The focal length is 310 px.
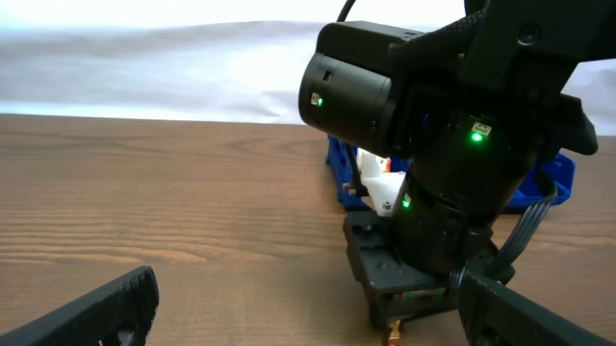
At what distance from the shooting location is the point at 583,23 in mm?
98

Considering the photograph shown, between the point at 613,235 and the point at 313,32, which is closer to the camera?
the point at 613,235

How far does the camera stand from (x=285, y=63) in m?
0.551

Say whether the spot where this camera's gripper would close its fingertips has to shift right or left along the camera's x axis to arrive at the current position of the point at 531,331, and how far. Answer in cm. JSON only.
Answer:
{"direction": "right", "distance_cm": 4.6}

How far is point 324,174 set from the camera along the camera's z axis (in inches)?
18.47

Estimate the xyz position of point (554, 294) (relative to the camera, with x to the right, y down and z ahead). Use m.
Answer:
(0.256, 0.122, 0.312)

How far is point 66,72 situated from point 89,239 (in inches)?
14.60

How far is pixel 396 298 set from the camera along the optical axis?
18.5 centimetres

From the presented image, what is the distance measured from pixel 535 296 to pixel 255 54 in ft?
1.672

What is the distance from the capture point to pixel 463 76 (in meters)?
0.128

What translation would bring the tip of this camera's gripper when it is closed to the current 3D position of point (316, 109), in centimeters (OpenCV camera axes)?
(0.8, -7.2, 7.9)

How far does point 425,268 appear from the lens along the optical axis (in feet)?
0.606

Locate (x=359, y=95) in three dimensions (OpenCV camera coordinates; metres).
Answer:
(0.030, -0.041, 0.162)

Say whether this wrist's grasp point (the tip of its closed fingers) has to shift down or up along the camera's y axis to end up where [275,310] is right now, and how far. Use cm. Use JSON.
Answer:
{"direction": "down", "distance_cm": 8.4}

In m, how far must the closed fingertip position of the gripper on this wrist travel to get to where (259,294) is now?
0.206

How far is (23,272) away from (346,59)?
33.8 cm

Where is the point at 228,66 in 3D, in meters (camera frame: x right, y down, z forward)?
(-0.127, -0.189, 0.547)

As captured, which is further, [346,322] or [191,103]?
[191,103]

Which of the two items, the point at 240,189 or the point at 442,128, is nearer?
the point at 442,128

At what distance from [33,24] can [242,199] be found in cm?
45.3

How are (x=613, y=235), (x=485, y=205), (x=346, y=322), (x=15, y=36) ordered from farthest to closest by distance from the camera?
1. (x=15, y=36)
2. (x=613, y=235)
3. (x=346, y=322)
4. (x=485, y=205)

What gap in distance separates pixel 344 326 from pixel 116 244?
0.241 metres

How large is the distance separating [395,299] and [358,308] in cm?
10.6

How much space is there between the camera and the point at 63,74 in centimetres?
53.4

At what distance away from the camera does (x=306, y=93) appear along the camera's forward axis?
0.176m

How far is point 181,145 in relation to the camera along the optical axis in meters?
0.509

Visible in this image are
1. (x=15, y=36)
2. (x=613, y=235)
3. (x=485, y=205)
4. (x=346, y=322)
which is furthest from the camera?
(x=15, y=36)
